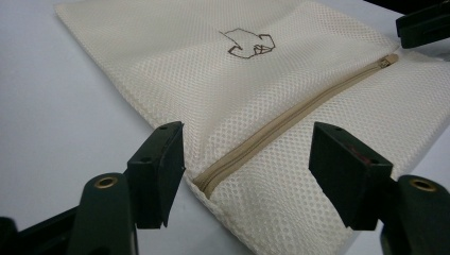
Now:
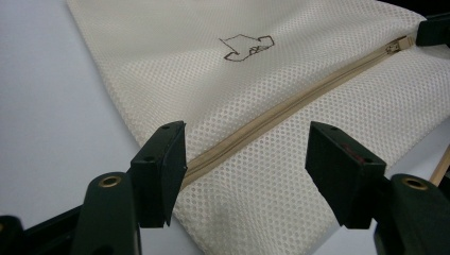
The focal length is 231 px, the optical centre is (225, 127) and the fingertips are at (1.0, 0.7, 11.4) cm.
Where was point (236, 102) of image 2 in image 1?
[251, 104]
